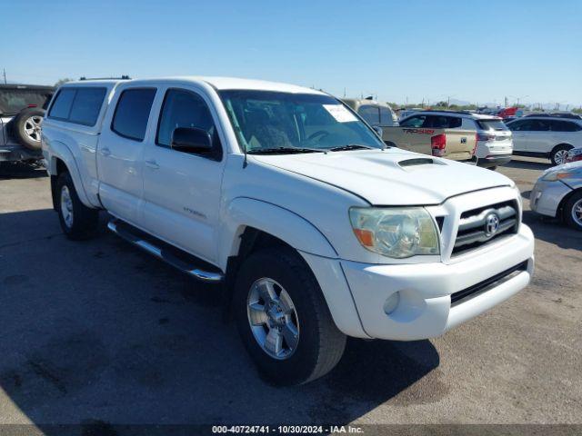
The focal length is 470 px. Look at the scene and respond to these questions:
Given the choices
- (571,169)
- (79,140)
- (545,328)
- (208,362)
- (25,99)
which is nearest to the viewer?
(208,362)

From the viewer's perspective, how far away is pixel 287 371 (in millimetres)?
2914

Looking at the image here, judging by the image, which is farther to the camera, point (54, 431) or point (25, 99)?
point (25, 99)

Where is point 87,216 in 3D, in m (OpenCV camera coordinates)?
(-2.48, -0.02, 5.70)

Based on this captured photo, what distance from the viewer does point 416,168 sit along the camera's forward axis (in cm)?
323

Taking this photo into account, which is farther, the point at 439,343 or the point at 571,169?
the point at 571,169

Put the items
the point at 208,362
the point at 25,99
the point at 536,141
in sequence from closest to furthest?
the point at 208,362, the point at 25,99, the point at 536,141

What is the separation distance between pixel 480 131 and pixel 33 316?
38.2 feet

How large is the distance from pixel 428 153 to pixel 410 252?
7.69 metres

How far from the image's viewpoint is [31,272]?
16.0 ft

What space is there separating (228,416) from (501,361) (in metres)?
2.03

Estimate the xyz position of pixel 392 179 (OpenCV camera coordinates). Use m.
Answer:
(0.62, -0.24, 2.87)

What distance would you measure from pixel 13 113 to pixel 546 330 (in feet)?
34.8

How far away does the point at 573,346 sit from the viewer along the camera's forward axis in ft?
12.1

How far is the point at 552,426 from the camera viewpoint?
2.76m

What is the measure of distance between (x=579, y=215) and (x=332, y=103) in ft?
16.8

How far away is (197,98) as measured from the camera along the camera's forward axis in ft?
12.3

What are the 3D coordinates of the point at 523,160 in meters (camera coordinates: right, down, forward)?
(9.17, -2.28, 18.45)

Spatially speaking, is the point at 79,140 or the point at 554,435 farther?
the point at 79,140

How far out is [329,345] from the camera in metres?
2.73

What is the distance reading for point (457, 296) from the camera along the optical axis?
2.72 m

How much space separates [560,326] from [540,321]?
156mm

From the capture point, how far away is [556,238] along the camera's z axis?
22.4 feet
